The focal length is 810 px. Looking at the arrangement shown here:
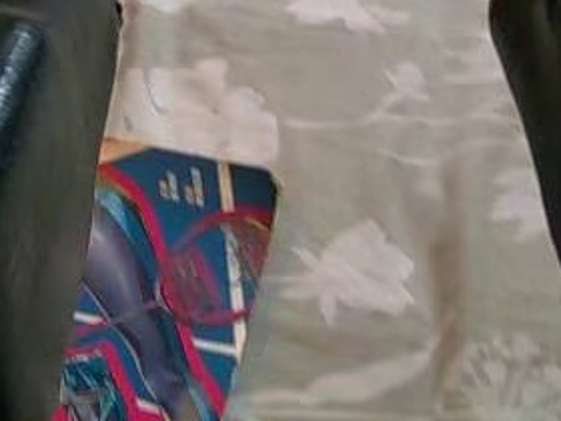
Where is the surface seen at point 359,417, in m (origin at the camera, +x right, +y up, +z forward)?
(0.031, -0.080, 0.328)

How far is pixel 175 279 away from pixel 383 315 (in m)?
0.089

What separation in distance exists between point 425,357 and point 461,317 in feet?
0.079

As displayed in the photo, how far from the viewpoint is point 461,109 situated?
1.316 feet

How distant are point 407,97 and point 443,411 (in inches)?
6.04

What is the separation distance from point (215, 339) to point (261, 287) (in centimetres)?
3.6

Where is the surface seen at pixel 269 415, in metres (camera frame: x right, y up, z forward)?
(-0.005, -0.078, 0.324)

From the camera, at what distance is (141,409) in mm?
310

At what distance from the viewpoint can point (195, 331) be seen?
323mm

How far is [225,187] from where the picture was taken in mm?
342

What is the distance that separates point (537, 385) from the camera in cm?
33.7

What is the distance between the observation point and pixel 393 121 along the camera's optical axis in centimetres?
39.4

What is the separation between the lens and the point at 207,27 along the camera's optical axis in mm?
412

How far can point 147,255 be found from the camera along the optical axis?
13.19 inches

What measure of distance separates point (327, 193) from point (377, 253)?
0.036m

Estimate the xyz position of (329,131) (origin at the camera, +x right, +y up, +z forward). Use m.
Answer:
(0.023, 0.039, 0.388)

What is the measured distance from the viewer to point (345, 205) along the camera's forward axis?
1.213 feet

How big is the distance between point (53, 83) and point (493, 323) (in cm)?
30.5
